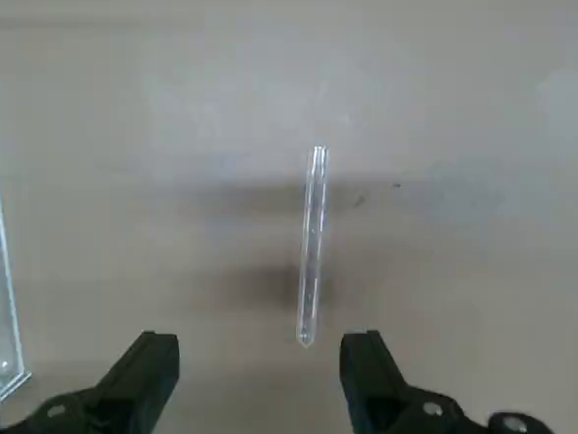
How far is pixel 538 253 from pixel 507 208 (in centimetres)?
5.3

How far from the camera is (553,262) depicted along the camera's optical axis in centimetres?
34.6

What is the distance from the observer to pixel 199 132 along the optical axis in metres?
0.316

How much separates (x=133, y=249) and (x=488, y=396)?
363mm

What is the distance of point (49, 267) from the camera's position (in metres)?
0.331

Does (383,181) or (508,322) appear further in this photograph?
(508,322)

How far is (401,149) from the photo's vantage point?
12.77 inches

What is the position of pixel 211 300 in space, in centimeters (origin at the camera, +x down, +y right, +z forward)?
(7.5, -7.0, 34.1)

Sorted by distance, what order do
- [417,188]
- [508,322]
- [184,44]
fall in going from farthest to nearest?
[508,322]
[417,188]
[184,44]

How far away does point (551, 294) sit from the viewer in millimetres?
352

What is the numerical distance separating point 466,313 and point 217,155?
267mm

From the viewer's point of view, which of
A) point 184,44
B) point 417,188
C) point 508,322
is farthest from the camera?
point 508,322

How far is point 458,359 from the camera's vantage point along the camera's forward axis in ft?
1.181

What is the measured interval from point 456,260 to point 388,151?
117mm

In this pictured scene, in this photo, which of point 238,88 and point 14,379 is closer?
point 238,88

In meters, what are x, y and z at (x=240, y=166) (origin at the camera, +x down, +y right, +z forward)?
(-0.042, -0.041, 0.322)

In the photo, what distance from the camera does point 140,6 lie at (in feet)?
0.978

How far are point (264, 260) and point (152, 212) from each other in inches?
4.15

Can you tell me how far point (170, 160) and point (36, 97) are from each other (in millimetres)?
118

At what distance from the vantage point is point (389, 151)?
324mm

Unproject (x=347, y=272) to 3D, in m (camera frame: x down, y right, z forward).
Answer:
(0.049, 0.052, 0.341)

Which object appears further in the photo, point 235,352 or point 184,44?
point 235,352

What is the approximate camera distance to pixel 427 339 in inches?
13.98
